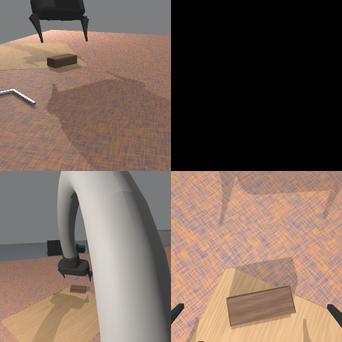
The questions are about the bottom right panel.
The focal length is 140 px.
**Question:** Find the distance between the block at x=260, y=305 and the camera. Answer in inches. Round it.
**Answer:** around 5 inches

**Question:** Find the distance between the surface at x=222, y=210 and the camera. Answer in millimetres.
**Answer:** around 170 millimetres

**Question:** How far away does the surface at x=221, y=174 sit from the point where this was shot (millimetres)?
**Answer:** around 181 millimetres

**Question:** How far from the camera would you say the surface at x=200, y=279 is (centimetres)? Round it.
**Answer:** around 15 centimetres

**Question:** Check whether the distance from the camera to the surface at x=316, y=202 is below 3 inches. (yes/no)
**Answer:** no

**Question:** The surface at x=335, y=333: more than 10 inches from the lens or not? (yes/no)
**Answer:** no

